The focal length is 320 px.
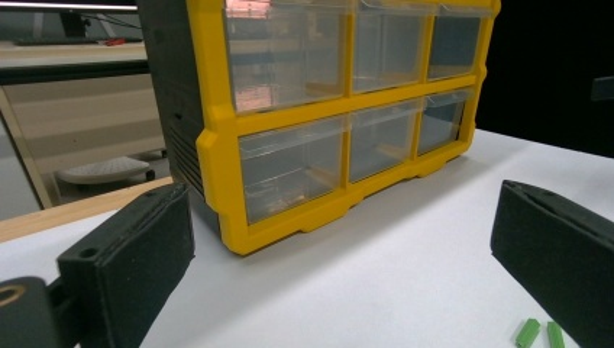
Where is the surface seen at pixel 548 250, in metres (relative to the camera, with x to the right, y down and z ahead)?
(0.055, 0.017, 0.071)

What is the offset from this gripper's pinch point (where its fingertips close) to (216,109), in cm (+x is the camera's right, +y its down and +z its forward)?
(-7.1, -5.1, 9.8)

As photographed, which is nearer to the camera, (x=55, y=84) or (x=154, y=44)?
(x=154, y=44)

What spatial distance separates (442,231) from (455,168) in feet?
0.540

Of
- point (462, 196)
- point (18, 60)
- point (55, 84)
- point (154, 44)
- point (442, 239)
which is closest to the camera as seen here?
point (154, 44)

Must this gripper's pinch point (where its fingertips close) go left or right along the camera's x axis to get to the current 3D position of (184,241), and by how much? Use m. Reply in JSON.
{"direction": "left", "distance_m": 0.043}

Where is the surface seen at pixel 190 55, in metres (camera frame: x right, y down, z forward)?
(-0.080, -0.081, 0.215)

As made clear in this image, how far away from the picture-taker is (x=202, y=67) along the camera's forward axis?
203 millimetres

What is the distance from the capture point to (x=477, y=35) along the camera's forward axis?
40.9cm

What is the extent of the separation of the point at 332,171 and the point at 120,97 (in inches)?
44.26

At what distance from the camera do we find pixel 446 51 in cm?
38.0

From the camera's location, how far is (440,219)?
12.74 inches

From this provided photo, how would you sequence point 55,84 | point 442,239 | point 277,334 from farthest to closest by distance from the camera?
point 55,84
point 442,239
point 277,334

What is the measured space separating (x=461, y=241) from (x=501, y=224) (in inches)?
9.01

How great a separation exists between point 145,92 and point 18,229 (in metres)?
0.999

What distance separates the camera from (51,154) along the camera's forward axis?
3.562 ft

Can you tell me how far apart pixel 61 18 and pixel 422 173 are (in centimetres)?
175.3

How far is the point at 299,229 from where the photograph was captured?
29.7cm

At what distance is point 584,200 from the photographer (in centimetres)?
35.4

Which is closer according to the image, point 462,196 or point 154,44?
point 154,44

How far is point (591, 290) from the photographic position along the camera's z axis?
0.062m

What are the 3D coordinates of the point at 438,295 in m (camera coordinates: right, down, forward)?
(0.097, 0.090, 0.233)

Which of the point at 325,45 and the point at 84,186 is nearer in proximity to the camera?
the point at 325,45

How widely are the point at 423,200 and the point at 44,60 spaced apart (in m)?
1.034

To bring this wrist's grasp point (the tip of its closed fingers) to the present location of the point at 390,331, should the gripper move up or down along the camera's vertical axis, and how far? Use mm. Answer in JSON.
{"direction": "down", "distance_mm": 96}

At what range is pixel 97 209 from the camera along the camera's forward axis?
353 millimetres

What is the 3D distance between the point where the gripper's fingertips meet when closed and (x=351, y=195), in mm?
219
